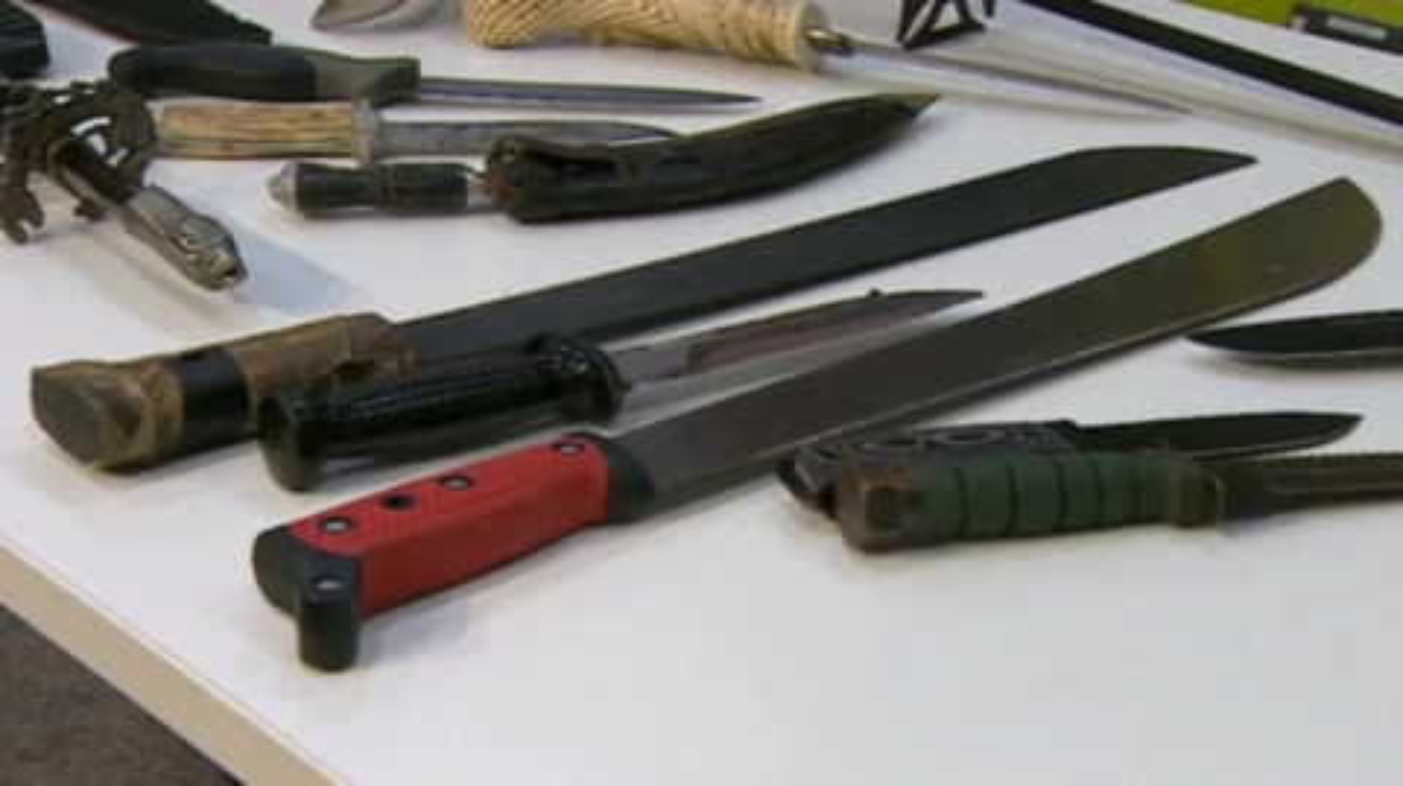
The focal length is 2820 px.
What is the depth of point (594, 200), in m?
1.444
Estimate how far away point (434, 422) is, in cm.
119.1
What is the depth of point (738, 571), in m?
1.160
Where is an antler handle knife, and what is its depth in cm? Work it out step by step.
Position in the image: (360, 132)
Opposite edges: (162, 132), (670, 132)
Size in pixels = 670 - 162 = 508 px
Physical size ≈ 27.0 cm
Depth = focal length · physical size / size in pixels = 2820 · 27.0 / 508 = 149.9 cm
